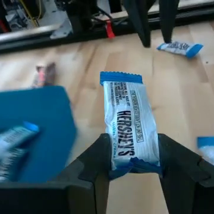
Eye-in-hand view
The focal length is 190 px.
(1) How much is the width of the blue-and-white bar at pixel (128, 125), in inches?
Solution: Approx. 1.1 inches.
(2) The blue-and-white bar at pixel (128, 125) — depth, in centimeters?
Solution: Approx. 10.9 centimeters.
